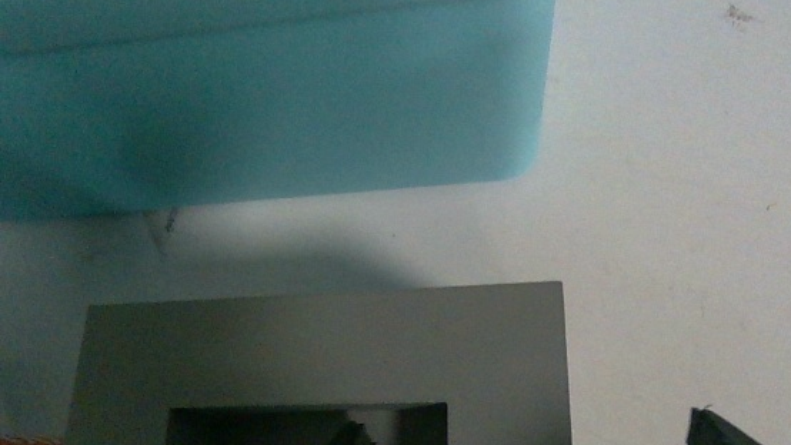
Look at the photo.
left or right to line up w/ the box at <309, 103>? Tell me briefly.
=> To bring the tool in line with the box at <309, 103>, nudge it left.
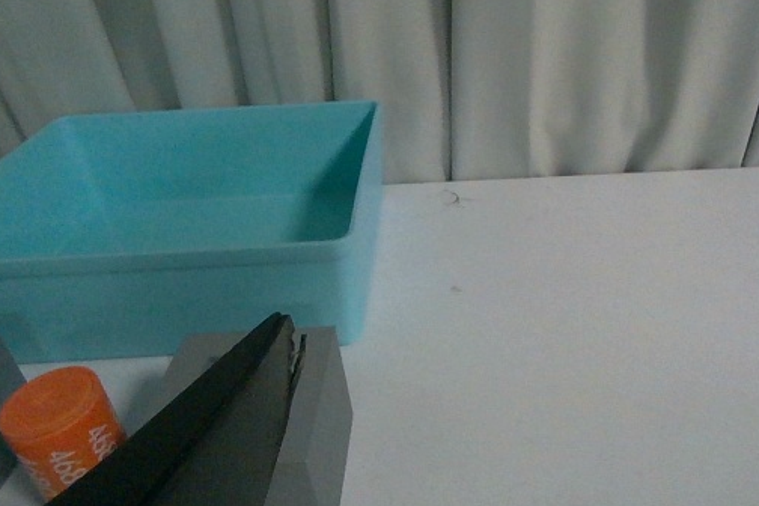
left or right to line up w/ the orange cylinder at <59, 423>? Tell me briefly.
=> To bring the tool in line with the orange cylinder at <59, 423>, nudge it left.
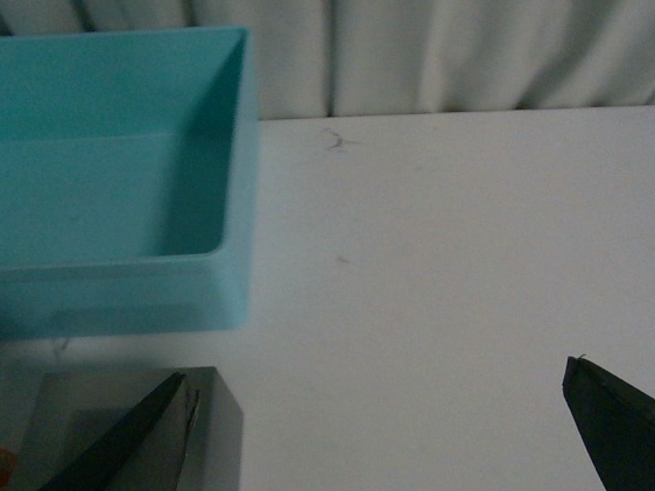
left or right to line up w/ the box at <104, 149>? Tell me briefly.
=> To bring the tool in line with the box at <104, 149>, nudge it left.
